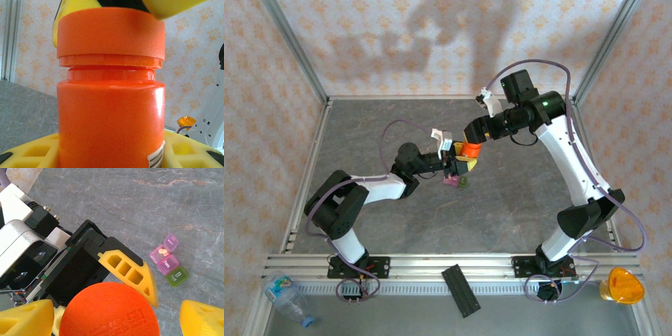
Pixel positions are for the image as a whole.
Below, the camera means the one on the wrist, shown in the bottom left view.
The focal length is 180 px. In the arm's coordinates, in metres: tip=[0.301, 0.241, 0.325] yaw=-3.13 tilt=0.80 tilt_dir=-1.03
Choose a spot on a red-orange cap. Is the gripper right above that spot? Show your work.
Red-orange cap: at (109, 319)
Where the gripper would land: (117, 308)
Offset right in the picture ≈ -0.002 m
Offset up in the picture ≈ -0.005 m
Picture right, in the arm's axes = (cos(yaw), sin(yaw)) = (cos(-3.13), sin(-3.13)) = (-1.000, -0.012)
Picture up, in the arm's axes = (-sin(yaw), cos(yaw)) = (0.012, -1.000)
Move = offset right · picture right + offset up · picture up = -0.002 · (-1.000, -0.012) + (-0.005) · (0.012, -1.000) = (0.002, 0.005) m
Goal = tip + move = (0.301, 0.241) + (0.002, 0.005) = (0.303, 0.246) m
Distance to move = √(0.002² + 0.005²) = 0.005 m
Lined up (within 0.02 m)? 0.005 < 0.02, so yes
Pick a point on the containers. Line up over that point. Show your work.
Containers: at (169, 259)
Where the gripper would land: (117, 308)
Offset right in the picture ≈ -0.026 m (measured parallel to the ground, though from here the point appears right of the landing spot)
Offset up in the picture ≈ 0.056 m
Picture right, in the arm's axes = (cos(yaw), sin(yaw)) = (cos(-3.13), sin(-3.13)) = (-1.000, -0.012)
Picture up, in the arm's axes = (-sin(yaw), cos(yaw)) = (0.012, -1.000)
Move = offset right · picture right + offset up · picture up = -0.026 · (-1.000, -0.012) + 0.056 · (0.012, -1.000) = (0.027, -0.056) m
Goal = tip + move = (0.301, 0.241) + (0.027, -0.056) = (0.328, 0.185) m
Distance to move = √(0.027² + (-0.056)²) = 0.062 m
Lined up before the move (within 0.02 m)? 0.062 ≥ 0.02, so no
